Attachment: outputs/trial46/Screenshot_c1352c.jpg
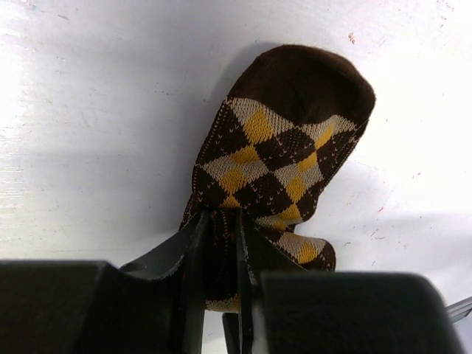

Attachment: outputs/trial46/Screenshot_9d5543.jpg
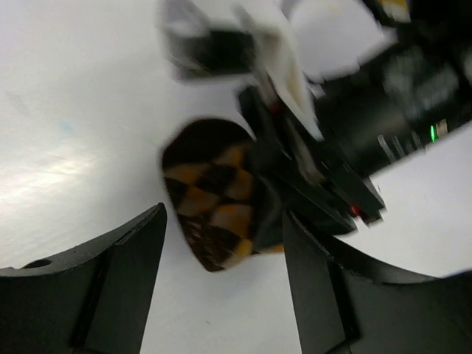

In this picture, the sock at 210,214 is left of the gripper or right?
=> Left.
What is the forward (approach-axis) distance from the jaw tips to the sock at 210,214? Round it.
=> 4 cm.
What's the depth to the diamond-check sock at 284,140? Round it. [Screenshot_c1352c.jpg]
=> 14 cm.
